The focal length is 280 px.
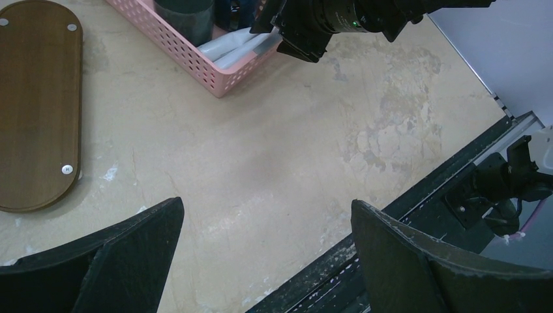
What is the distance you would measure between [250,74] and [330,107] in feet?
0.51

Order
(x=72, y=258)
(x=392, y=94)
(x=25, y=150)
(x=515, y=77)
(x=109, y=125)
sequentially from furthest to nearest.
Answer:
(x=515, y=77) > (x=392, y=94) > (x=109, y=125) > (x=25, y=150) > (x=72, y=258)

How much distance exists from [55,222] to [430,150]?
0.61 m

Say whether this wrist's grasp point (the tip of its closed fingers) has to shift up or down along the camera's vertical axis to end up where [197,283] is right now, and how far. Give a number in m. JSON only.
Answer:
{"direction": "down", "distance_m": 0.138}

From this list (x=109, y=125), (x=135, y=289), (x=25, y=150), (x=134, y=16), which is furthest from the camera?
(x=134, y=16)

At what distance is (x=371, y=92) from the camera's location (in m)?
0.56

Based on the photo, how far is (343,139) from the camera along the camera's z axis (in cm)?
50.1

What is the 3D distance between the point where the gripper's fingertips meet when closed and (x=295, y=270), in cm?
28.9

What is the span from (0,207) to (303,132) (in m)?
0.40

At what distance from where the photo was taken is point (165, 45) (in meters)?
0.44

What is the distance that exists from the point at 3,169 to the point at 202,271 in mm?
261

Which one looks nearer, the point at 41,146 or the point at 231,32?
the point at 41,146

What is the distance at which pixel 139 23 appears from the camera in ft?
1.46

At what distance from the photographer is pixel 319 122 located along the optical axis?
499 mm

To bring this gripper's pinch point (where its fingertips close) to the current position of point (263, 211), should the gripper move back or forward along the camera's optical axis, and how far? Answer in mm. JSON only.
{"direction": "forward", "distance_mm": 269}

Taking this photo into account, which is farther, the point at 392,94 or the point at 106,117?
the point at 392,94

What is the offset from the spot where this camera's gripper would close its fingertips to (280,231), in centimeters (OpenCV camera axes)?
(0.8, 8.5, 26.6)

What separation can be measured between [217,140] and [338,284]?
28.1 centimetres

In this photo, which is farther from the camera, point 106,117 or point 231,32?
point 231,32

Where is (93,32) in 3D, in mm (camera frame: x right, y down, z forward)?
(-295, -197, 440)

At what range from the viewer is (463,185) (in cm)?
52.8

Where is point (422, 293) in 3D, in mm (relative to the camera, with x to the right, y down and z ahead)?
(38, 36, 75)

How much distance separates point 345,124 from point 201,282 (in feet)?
1.15

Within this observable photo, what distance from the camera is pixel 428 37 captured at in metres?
0.67

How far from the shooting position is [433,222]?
48.9 centimetres

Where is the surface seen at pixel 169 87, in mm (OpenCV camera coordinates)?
(-175, -112, 444)

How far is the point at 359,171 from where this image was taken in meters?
0.49
